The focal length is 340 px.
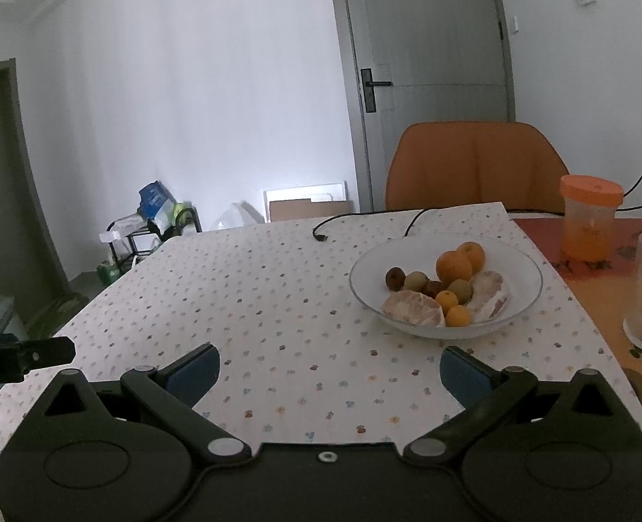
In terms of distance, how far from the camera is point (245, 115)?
1733mm

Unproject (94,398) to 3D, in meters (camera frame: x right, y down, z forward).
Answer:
(-0.054, 0.032, 0.064)

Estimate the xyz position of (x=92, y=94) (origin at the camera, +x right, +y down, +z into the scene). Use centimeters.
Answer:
(-156.4, -113.8, 176.2)

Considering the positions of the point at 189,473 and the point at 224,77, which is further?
the point at 224,77

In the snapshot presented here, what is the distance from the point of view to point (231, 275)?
1.618ft

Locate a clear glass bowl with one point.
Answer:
(524,256)

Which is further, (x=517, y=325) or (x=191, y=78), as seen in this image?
(x=191, y=78)

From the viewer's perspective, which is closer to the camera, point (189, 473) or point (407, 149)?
point (189, 473)

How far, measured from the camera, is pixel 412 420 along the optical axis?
226 millimetres

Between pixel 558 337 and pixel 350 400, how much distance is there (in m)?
0.205

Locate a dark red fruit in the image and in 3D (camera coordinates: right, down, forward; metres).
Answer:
(394, 278), at (0.081, 0.019, 0.375)

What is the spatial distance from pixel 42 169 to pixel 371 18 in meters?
2.610

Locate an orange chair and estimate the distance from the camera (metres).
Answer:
[475,168], 0.758 metres

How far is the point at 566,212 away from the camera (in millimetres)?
391

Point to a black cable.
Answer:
(320, 237)

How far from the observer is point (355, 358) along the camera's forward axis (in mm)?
298

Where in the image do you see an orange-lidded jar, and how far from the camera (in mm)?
(589, 219), 352 mm

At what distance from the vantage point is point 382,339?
1.042 ft

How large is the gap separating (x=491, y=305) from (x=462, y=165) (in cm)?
55.8

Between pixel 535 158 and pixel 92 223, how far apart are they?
2.699 metres

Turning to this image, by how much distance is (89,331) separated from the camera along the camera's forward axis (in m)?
0.399

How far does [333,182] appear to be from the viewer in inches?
71.75
